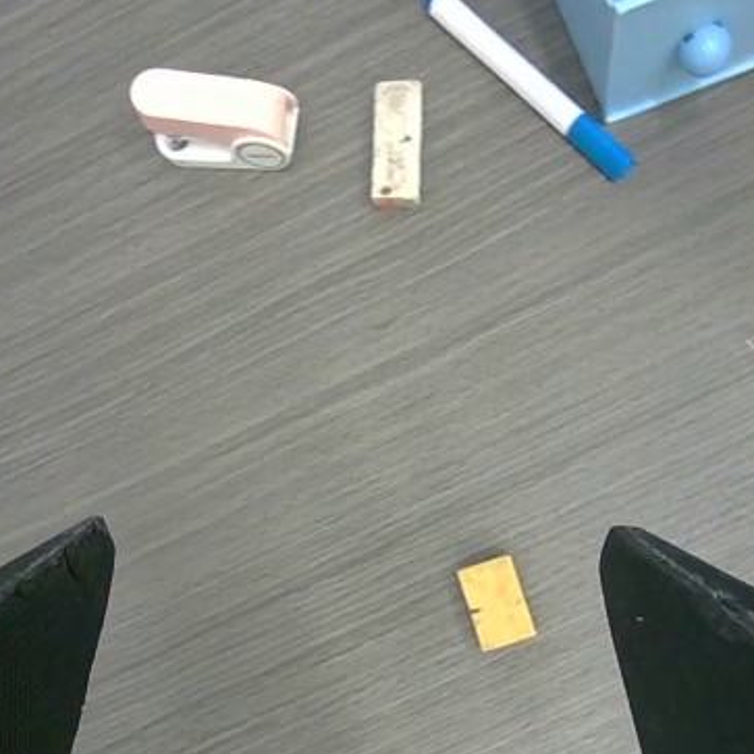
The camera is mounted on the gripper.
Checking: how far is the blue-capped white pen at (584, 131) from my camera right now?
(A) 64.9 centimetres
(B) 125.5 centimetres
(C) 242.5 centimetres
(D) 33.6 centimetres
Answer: D
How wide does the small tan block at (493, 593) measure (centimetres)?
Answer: 2.0 centimetres
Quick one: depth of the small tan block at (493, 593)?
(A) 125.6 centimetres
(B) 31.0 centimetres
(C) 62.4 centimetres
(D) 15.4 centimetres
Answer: B
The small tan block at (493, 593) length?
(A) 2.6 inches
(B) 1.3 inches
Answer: B
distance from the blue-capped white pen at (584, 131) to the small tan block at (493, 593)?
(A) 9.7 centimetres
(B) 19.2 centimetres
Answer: B
